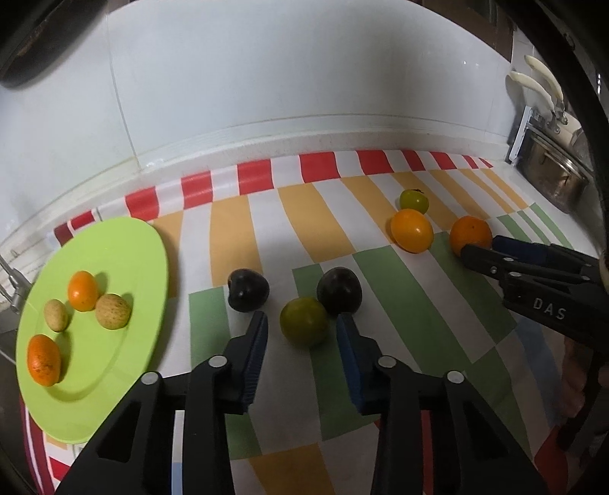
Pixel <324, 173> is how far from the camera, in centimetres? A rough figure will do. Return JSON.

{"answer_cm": 26}

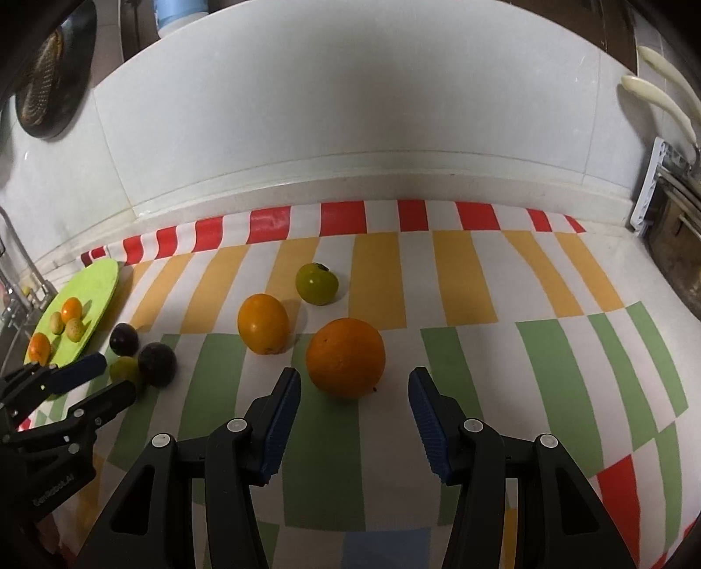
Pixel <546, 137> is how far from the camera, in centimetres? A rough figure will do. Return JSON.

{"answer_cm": 20}

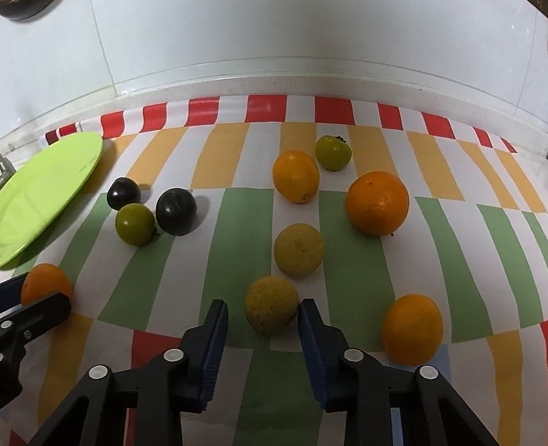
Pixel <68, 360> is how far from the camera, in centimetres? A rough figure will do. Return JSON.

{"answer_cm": 10}

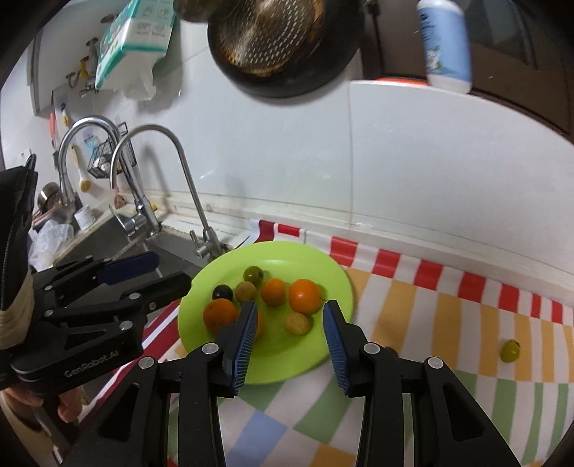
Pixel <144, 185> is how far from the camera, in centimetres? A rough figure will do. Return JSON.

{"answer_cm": 61}

